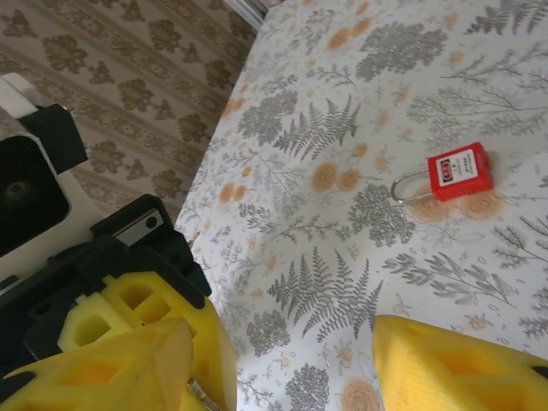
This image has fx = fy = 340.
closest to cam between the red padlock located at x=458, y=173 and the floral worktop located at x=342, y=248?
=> red padlock
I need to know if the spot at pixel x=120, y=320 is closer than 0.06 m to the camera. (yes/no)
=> No.
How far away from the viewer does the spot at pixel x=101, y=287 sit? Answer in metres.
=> 0.124
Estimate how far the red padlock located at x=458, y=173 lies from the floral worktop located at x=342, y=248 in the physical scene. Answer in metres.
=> 0.139
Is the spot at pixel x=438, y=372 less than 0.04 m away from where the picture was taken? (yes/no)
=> No.
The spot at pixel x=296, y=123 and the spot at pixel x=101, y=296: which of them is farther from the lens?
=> spot at pixel x=296, y=123
